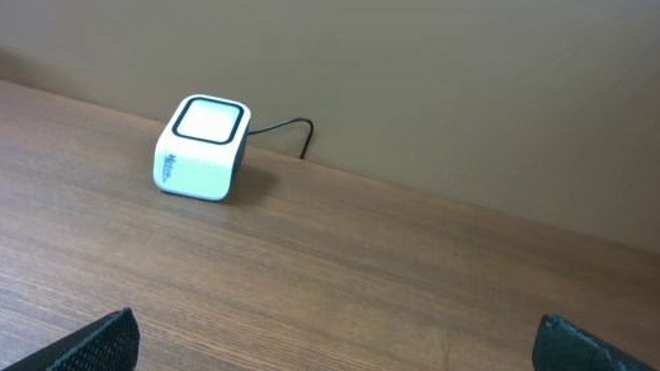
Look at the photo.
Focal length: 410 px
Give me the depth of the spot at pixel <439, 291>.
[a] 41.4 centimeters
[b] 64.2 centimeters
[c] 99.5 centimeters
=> [a]
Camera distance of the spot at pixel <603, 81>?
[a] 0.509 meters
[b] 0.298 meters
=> [a]
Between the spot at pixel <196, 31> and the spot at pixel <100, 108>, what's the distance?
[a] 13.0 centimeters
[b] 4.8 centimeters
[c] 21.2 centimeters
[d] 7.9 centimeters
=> [c]
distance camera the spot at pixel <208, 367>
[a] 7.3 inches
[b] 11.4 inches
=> [b]
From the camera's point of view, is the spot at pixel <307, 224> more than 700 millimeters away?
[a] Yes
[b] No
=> [b]
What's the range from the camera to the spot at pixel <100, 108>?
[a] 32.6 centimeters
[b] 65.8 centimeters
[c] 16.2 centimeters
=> [b]
